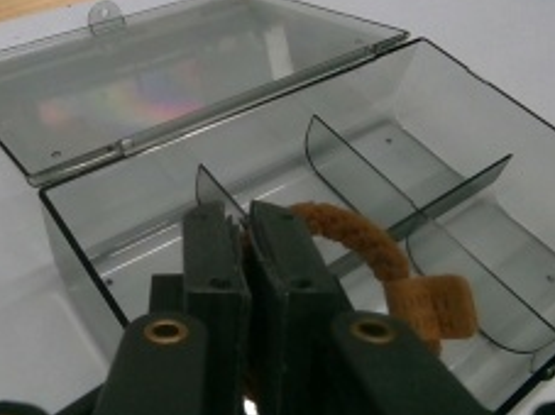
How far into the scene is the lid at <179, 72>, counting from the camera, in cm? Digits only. 24
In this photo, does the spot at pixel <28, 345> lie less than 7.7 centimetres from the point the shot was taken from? no
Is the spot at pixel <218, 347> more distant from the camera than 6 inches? no
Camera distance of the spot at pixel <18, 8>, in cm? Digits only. 31
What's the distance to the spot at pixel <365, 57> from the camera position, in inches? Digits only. 9
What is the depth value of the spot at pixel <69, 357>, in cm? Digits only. 16
